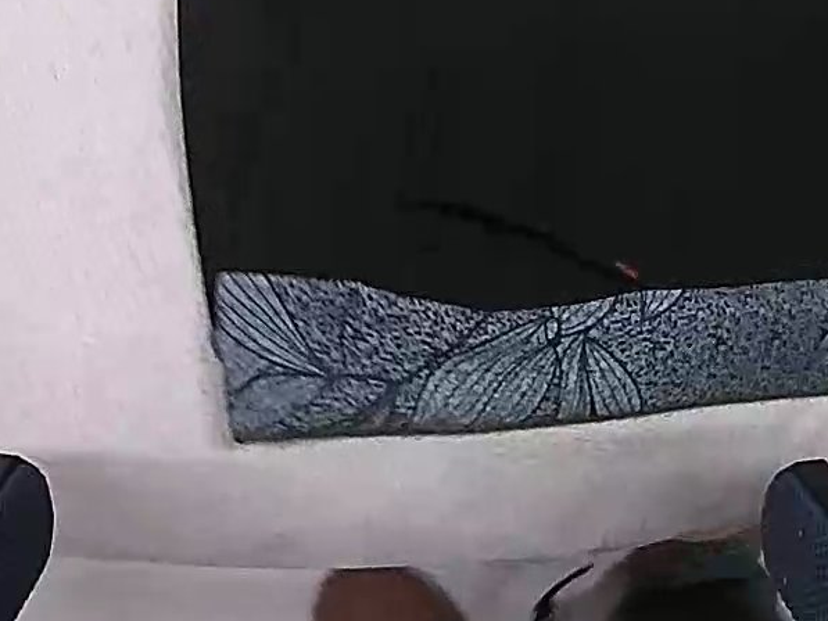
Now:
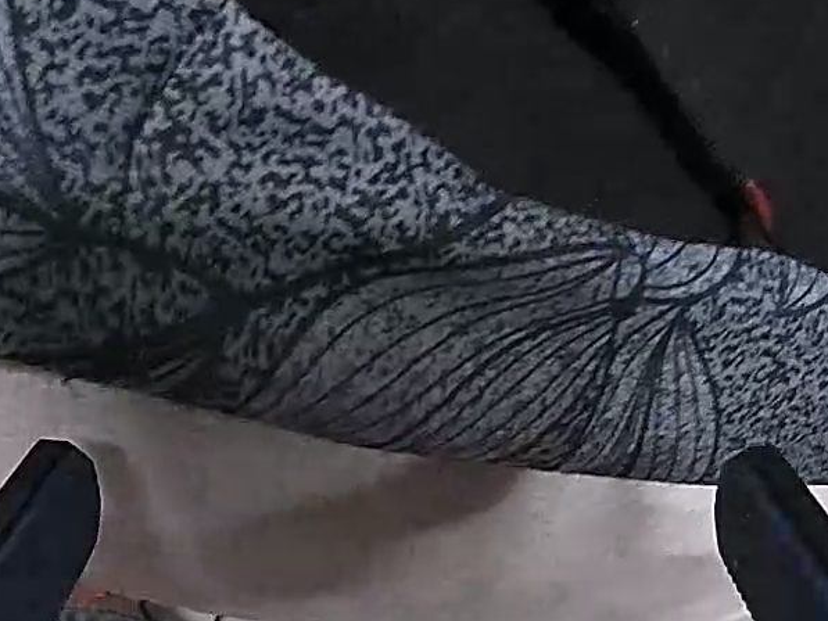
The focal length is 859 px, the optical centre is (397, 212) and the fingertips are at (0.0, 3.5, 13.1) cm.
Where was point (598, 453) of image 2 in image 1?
[572, 407]
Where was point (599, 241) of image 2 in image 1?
[534, 318]
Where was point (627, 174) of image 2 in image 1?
[549, 281]
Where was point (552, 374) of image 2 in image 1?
[533, 377]
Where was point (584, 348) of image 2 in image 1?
[544, 363]
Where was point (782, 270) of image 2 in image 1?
[642, 298]
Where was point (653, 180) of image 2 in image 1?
[565, 278]
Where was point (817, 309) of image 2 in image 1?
[668, 311]
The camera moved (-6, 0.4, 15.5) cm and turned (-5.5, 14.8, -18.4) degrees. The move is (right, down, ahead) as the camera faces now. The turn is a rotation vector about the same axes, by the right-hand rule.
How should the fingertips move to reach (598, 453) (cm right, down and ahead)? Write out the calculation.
Match in image 1: (572, 407)
Lens distortion: small
With the camera's turn undone = (572, 407) rotated by (5.5, -14.8, 18.4) degrees = (295, 330)
Parallax in x = 295 - 598 = -303 px
Pixels from centre = 295 - 397 = -102 px
Depth = (focal length * move right - pixels from centre * move ahead) / parallax = (859 * (-6) - (-102) * 15.5) / (-303) = (-5154 - (-1581)) / (-303) = -3573 / (-303) = 11.8 cm
Right of the camera ≈ 2.9 cm
Down from the camera ≈ 3.5 cm
From the fingertips = (right, down, depth) - fingertips = (2.9, 3.5, 11.8) - (0.0, 3.5, 13.1) = (2.9, 0.0, -1.3) cm
Between the fingers? maybe
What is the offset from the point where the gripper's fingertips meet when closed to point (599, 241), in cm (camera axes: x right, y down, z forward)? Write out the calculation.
Match in image 1: (534, 318)
Lens distortion: small
With the camera's turn undone = (534, 318) rotated by (5.5, -14.8, 18.4) degrees = (287, 238)
Parallax in x = 287 - 599 = -312 px
Pixels from centre = 287 - 397 = -110 px
Depth = (focal length * move right - pixels from centre * move ahead) / parallax = (859 * (-6) - (-110) * 15.5) / (-312) = (-5154 - (-1705)) / (-312) = -3449 / (-312) = 11.1 cm
Right of the camera = (x - centre x) * depth / focal length = (599 - 397) * 11.1 / 859 = 2.6 cm
Down from the camera = (y - centre y) * depth / focal length = (241 - 212) * 11.1 / 859 = 0.4 cm
From the fingertips = (right, down, depth) - fingertips = (2.6, 0.4, 11.1) - (0.0, 3.5, 13.1) = (2.6, -3.1, -2.0) cm
Between the fingers? no
